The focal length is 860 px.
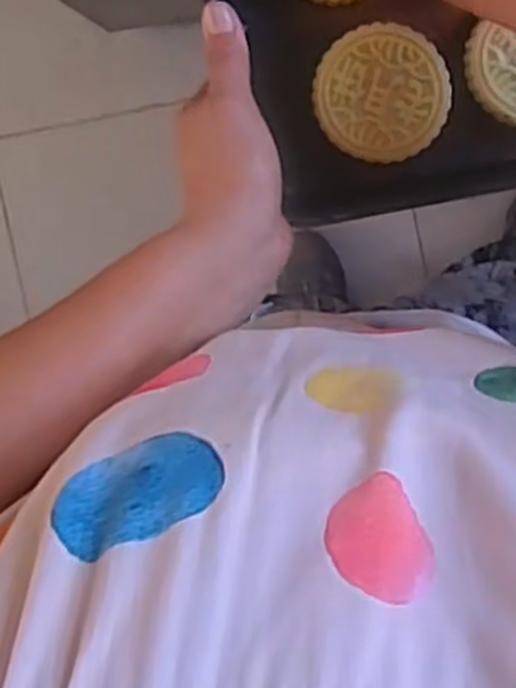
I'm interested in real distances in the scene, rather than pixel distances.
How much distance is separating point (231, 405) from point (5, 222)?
1.11 meters

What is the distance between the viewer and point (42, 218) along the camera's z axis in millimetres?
1315

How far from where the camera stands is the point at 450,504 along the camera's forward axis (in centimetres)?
26.7

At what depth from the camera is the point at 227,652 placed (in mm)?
221

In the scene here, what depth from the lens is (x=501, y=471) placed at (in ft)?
0.88

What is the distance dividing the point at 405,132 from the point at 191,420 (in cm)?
22.0

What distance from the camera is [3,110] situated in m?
1.29

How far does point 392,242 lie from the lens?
1275 millimetres

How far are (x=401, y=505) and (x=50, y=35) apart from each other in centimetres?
115.2

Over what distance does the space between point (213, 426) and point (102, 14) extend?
842mm

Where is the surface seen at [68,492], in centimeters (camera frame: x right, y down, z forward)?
(-5.2, 4.0, 26.3)

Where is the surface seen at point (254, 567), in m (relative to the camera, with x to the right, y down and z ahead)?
(0.000, 0.056, 0.238)

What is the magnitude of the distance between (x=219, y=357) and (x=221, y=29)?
175 millimetres

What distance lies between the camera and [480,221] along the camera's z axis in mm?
1276

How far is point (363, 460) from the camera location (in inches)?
10.57

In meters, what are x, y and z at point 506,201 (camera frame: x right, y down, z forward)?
(0.379, -0.217, 1.265)

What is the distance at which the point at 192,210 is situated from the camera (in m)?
0.39

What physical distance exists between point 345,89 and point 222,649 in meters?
0.29
